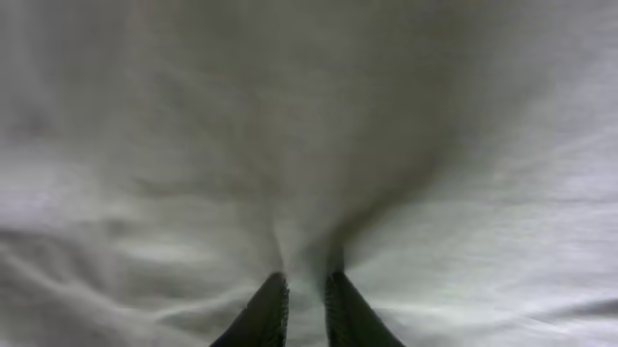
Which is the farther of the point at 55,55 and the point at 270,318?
the point at 55,55

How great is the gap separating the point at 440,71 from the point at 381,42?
0.016m

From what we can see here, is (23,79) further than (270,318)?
Yes

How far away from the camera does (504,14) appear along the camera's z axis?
66 mm

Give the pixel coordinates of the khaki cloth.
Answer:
(309,126)

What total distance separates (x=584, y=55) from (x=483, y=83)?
18 millimetres

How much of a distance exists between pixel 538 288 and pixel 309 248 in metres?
0.069

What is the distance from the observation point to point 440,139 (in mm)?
83

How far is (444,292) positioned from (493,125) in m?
0.060

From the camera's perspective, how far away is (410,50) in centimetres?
7.6

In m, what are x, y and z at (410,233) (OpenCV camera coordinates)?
(0.033, 0.020, 0.100)

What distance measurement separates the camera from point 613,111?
66mm

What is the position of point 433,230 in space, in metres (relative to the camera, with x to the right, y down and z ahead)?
(0.039, 0.018, 0.096)

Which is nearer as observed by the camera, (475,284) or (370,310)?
(370,310)

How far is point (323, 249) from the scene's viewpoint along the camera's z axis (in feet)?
0.323

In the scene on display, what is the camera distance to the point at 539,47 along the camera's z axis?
0.217 feet

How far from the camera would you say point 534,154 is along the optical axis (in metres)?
0.076

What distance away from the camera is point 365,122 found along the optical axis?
8.8 cm
